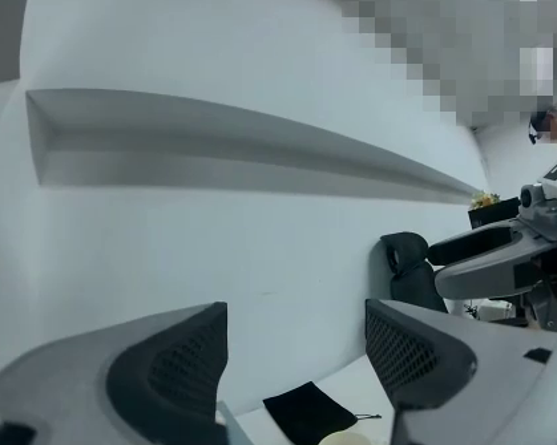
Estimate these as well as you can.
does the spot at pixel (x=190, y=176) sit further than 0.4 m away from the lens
yep
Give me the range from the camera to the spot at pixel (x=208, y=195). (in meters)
Roughly 0.512 m from the viewpoint.
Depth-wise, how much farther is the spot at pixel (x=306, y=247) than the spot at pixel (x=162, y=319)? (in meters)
About 0.559 m.
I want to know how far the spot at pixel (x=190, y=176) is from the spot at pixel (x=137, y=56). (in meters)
I'd say 0.315 m.
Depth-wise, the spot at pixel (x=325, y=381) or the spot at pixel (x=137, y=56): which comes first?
The spot at pixel (x=137, y=56) is in front.
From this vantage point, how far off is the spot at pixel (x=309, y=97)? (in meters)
It's roughly 0.524 m from the lens.
